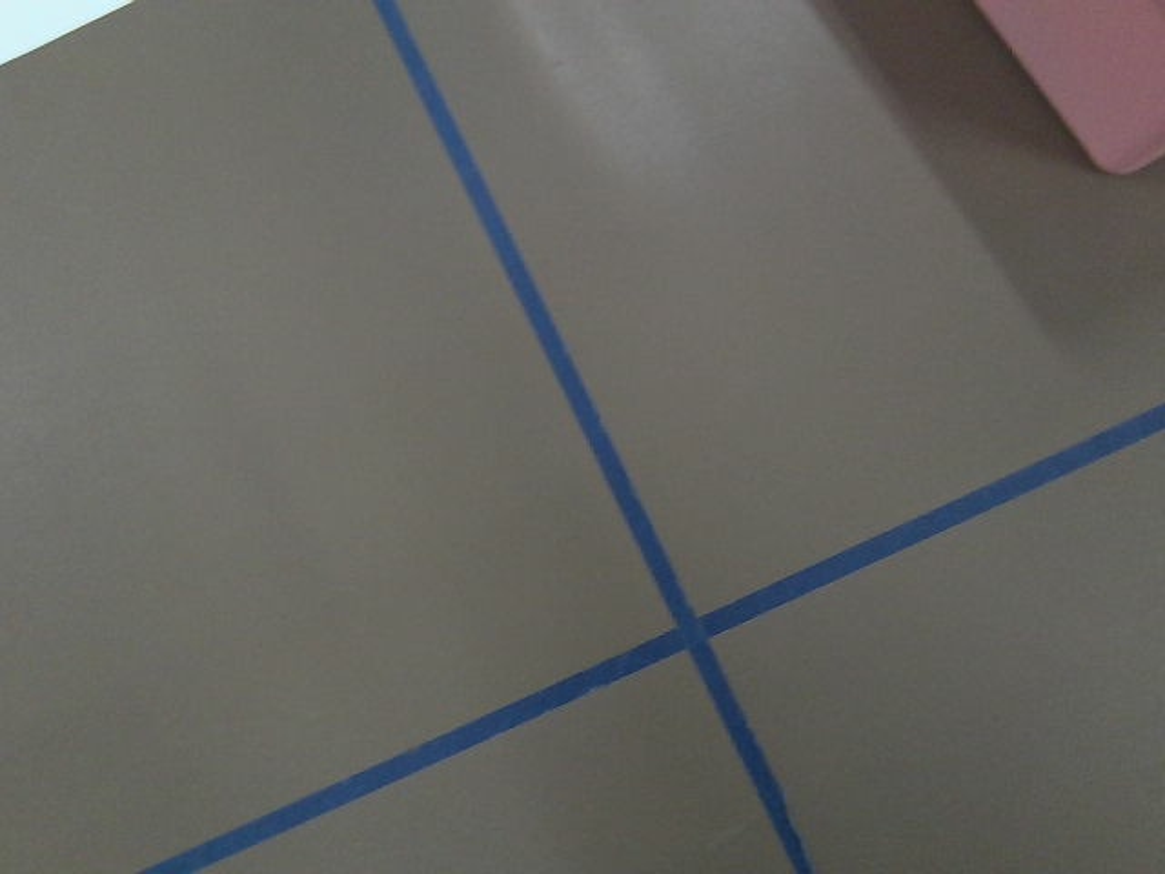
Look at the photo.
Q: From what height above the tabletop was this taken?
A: 0.381 m
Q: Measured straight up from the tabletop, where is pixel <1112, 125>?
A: 0.030 m
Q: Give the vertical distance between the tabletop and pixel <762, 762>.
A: 0.000 m
